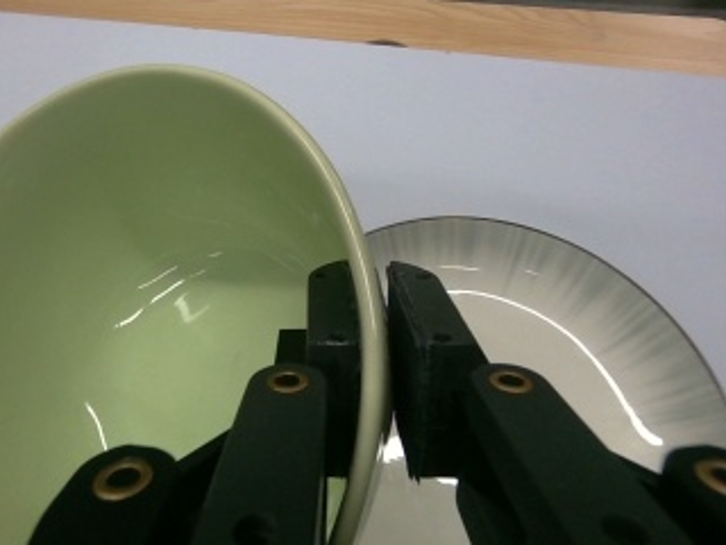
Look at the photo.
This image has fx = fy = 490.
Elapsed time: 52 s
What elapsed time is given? 52 seconds
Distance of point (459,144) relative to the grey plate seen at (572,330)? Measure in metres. 0.131 meters
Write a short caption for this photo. A robot gripper holds a bowl by its rim, with a shiny round dish on the surface nearby.
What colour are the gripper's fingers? The gripper's fingers are black.
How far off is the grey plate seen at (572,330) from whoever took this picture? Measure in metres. 0.215 meters
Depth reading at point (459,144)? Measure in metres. 0.294 meters
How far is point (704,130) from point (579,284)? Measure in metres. 0.148 meters
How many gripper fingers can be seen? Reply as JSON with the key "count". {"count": 2}
